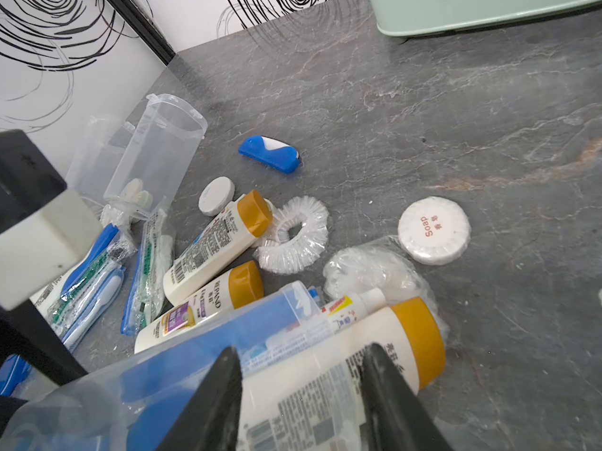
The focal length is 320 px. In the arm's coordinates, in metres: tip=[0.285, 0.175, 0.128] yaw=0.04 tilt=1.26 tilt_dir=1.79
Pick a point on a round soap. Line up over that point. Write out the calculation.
Round soap: pixel (435, 229)
Spot straight below the gripper: (408, 422)
Offset right in the image ~ 0.042 m
Offset up in the image ~ 0.094 m
Image right, in the arm's axes = (cos(yaw), sin(yaw)) = (cos(0.04), sin(0.04)) = (0.999, 0.040)
Image up, in the arm's axes = (-sin(yaw), cos(yaw)) = (-0.040, 0.999)
Move = offset right * image right + offset up * image up = 0.042 * (0.999, 0.040) + 0.094 * (-0.040, 0.999) = (0.038, 0.096) m
Goal = tip + move = (0.285, 0.175) + (0.038, 0.096) = (0.323, 0.271) m
Length of the move = sqrt(0.038**2 + 0.096**2) = 0.103 m
Lined up already (within 0.02 m)? 0.103 >= 0.02, so no
